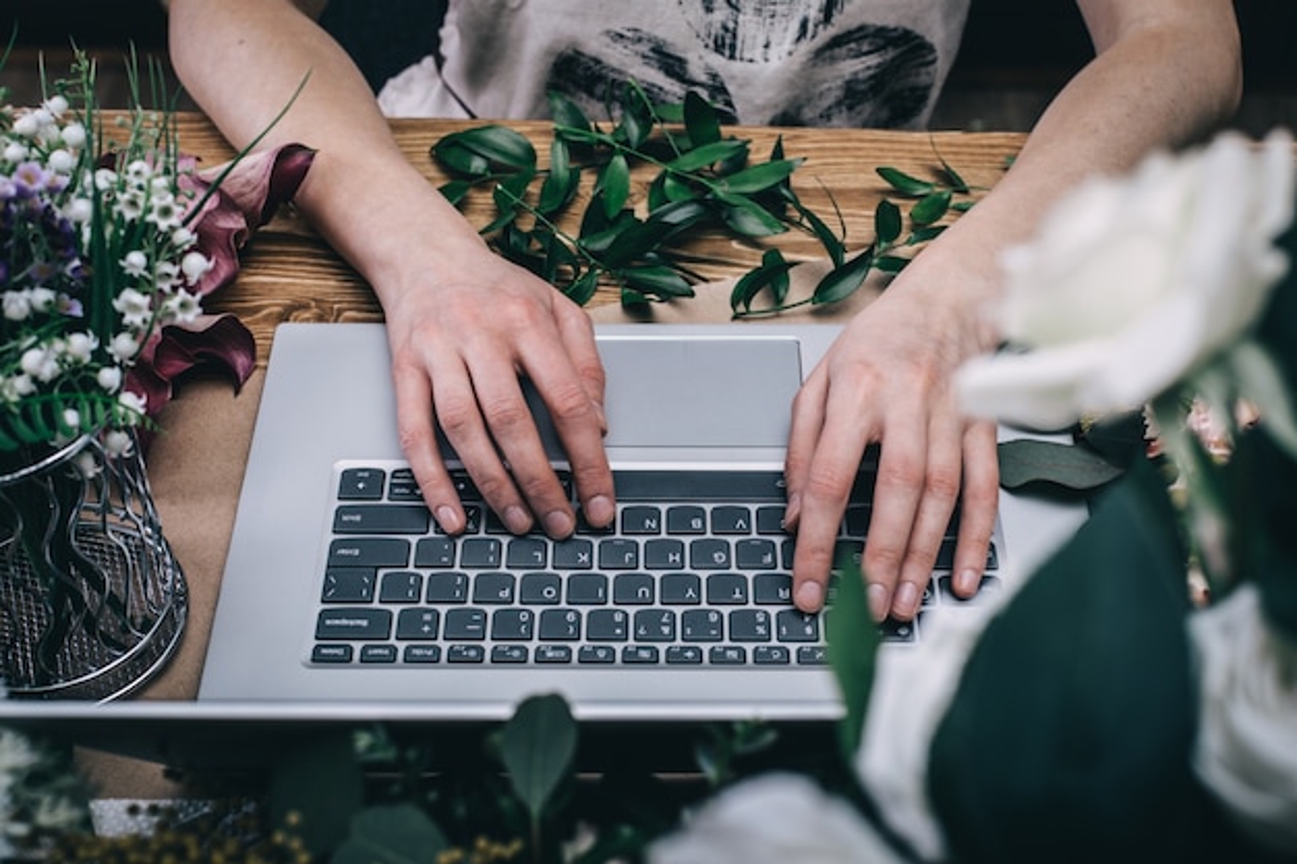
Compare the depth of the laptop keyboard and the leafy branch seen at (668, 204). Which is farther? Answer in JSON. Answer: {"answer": "leafy branch"}
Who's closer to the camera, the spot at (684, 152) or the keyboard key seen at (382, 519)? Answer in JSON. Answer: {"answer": "keyboard key seen at (382, 519)"}
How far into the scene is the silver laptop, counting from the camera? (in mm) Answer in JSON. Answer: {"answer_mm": 701}
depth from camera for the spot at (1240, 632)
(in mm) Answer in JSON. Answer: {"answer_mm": 439}
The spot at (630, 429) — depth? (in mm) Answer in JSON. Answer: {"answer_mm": 761}
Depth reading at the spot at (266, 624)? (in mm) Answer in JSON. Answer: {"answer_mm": 698}
